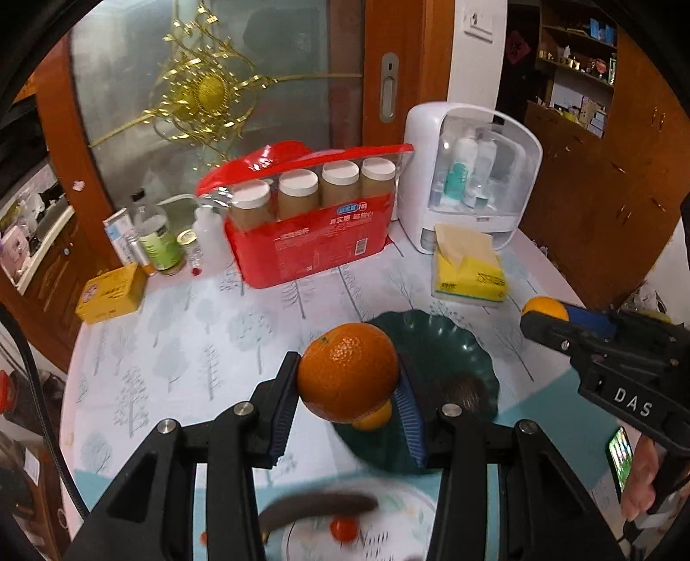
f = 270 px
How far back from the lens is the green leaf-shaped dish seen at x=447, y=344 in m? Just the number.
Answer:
0.373
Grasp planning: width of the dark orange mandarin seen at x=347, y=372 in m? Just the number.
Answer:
0.042
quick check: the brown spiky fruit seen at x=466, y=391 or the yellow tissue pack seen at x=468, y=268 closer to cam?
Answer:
brown spiky fruit
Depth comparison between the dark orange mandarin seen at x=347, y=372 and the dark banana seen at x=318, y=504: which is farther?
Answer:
dark banana
